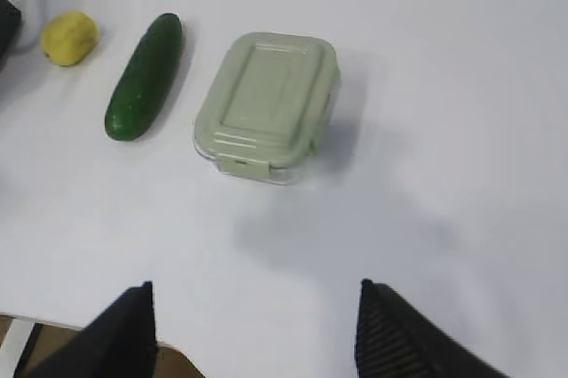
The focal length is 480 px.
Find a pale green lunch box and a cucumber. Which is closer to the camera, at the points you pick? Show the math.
Pale green lunch box: pixel (263, 116), depth ≈ 39.4 cm
Cucumber: pixel (142, 90), depth ≈ 46.5 cm
Depths: 39.4 < 46.5
Answer: pale green lunch box
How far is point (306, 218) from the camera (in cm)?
41.2
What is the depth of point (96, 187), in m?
0.46
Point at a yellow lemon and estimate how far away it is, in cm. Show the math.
Location: (70, 36)
Edges: (48, 58), (88, 18)
Size in pixels = sqrt((88 - 48)^2 + (58 - 18)^2) = 57 px
True size ≈ 6.2 cm
Distance = focal length * true size / size in pixels = 480 * 6.2 / 57 = 52.2 cm
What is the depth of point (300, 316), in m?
0.37
